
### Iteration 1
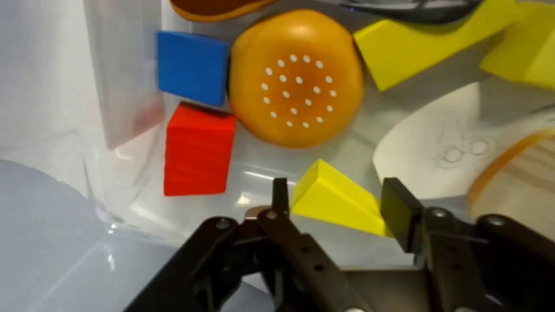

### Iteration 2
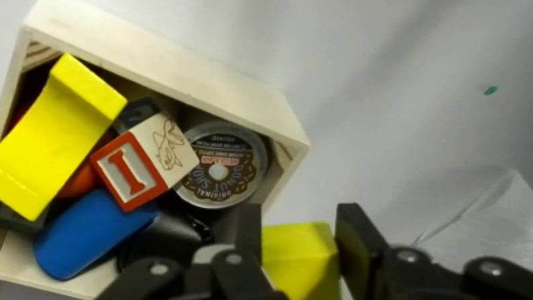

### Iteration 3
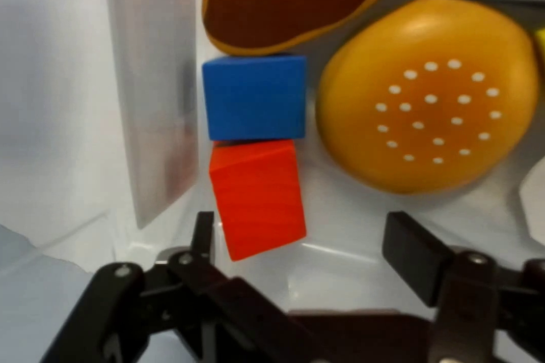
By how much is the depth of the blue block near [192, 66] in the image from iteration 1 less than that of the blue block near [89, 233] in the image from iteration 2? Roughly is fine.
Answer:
77 mm
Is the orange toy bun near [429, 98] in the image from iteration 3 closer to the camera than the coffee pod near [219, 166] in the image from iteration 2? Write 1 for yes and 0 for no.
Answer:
1
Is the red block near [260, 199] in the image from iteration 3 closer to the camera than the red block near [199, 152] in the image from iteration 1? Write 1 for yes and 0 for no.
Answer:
1
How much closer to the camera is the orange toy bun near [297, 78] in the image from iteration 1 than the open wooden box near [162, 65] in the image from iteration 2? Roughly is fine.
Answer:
65 mm
